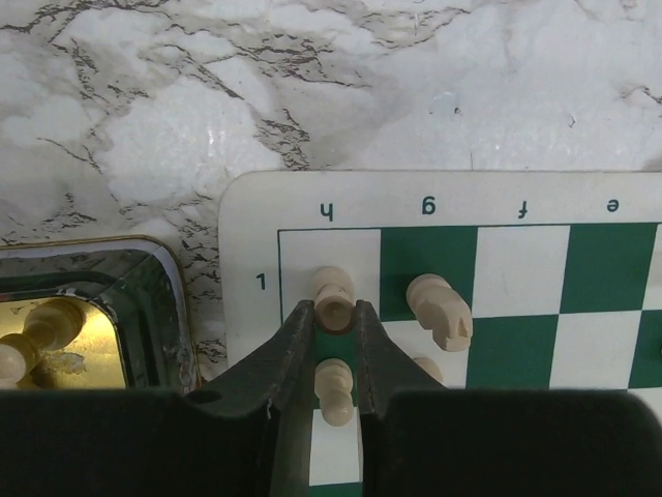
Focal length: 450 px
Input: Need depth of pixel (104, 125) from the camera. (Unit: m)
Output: 0.15 metres
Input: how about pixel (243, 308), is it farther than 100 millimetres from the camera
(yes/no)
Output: yes
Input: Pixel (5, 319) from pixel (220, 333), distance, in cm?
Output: 7 centimetres
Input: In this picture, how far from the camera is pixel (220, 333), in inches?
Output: 7 inches
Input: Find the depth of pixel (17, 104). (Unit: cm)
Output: 15 centimetres
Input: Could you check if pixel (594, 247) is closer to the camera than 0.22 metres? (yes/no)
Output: yes
